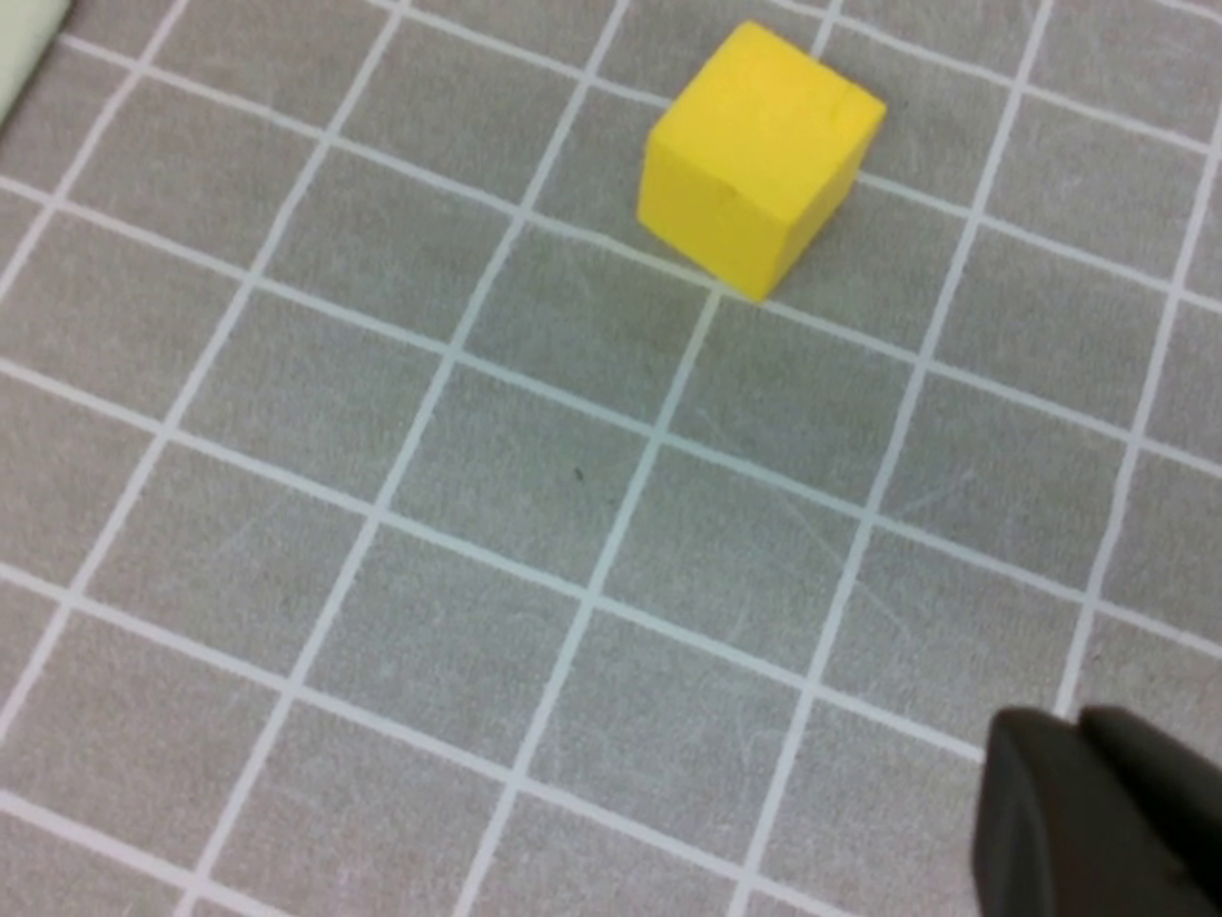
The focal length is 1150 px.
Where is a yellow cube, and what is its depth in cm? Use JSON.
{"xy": [762, 155], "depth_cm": 23.4}
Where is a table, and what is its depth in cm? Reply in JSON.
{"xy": [384, 575], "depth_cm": 24.0}
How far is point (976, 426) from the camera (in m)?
0.256
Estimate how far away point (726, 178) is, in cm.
23.2
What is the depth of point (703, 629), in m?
0.240
